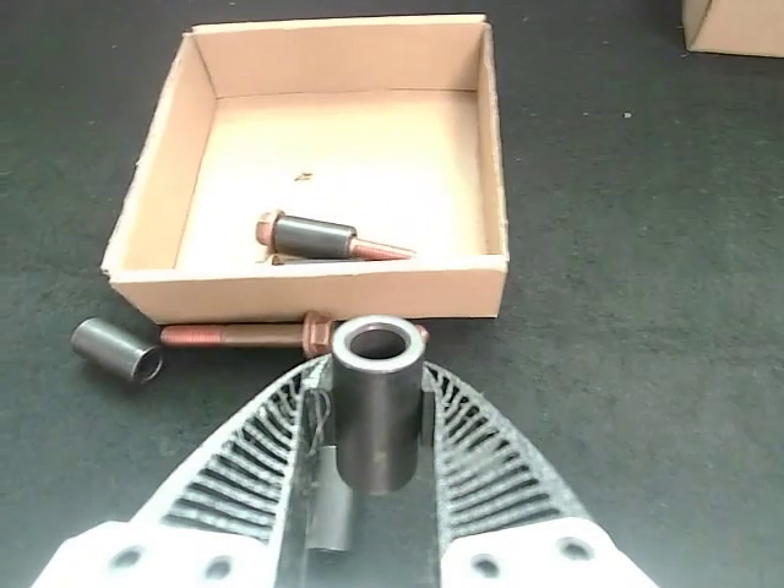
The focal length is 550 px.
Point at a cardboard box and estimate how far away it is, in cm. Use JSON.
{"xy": [352, 121], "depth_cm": 31.4}
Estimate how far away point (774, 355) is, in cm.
22.9
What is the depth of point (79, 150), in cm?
32.1
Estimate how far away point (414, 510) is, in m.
0.210
